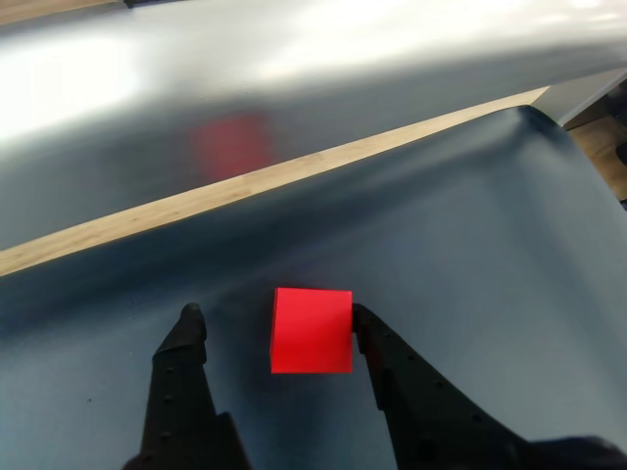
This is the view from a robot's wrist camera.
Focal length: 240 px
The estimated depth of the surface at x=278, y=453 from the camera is 4.7 in.
